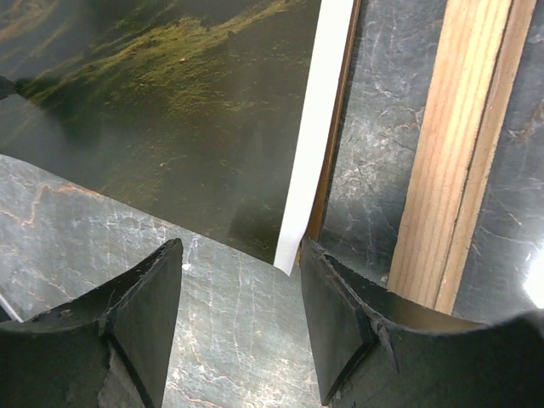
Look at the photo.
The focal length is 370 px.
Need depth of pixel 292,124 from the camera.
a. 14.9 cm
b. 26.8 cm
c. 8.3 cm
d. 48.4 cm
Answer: a
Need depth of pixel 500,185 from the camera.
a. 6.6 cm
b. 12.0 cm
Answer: b
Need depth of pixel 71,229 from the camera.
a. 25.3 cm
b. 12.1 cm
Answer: a
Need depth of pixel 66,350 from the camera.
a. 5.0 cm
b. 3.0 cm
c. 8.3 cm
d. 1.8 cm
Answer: a
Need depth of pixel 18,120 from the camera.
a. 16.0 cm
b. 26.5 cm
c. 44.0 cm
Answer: b
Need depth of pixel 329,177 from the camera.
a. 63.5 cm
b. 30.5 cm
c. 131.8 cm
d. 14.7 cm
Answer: d
